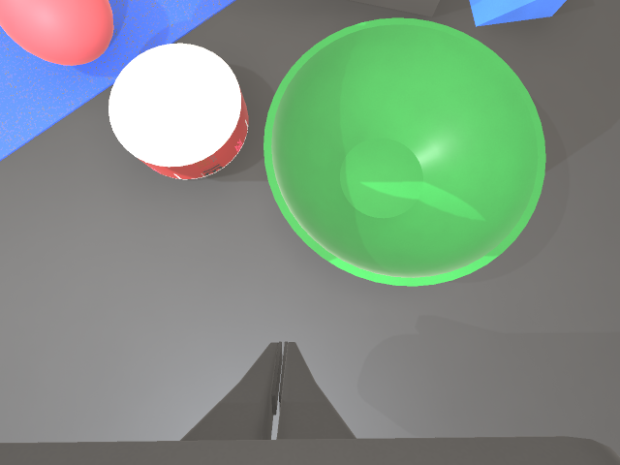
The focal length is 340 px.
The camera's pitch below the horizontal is 81 degrees.
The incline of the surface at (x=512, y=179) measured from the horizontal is 69 degrees.
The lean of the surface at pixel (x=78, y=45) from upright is 1 degree.
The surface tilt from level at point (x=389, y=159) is 0 degrees.
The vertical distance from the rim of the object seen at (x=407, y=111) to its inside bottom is 58 mm.
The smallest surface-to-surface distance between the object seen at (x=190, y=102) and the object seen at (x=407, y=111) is 31 mm.
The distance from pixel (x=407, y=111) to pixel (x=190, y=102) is 144 mm.
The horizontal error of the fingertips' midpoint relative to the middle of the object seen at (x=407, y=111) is 117 mm.
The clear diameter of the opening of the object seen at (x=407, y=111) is 143 mm.
